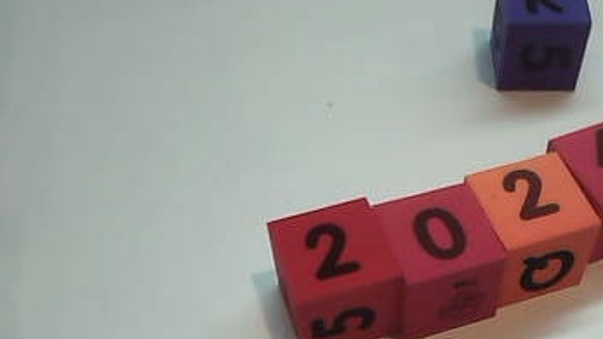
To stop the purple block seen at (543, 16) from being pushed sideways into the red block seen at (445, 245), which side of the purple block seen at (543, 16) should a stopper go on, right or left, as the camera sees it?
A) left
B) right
A

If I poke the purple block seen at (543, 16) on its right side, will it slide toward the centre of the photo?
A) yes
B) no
A

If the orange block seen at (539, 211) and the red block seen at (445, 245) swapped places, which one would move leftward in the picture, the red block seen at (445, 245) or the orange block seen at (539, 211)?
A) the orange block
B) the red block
A

